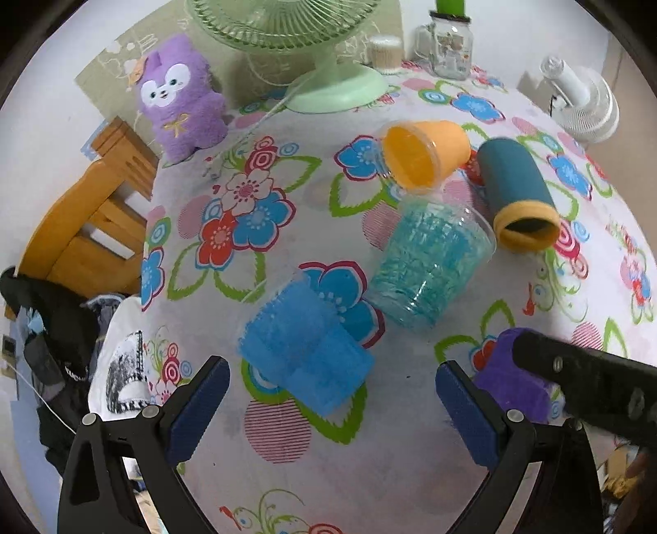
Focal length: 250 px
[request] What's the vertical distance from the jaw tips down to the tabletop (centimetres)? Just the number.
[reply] 6.1
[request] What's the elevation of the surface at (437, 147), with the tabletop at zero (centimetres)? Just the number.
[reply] 6.1
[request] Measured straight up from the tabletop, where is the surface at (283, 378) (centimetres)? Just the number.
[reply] 5.3
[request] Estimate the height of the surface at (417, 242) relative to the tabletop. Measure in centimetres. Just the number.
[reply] 6.2
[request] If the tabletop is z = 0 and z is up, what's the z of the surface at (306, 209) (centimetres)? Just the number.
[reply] 0.0
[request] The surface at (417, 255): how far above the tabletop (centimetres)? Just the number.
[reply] 6.0
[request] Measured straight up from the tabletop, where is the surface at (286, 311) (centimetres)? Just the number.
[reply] 6.4
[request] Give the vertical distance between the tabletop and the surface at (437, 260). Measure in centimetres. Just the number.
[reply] 6.2
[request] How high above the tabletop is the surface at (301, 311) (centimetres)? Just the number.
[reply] 6.0
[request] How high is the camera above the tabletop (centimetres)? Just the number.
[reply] 19.3
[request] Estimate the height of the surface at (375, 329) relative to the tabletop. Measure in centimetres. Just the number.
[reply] 0.0
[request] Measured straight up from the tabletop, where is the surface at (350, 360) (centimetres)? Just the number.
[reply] 4.7
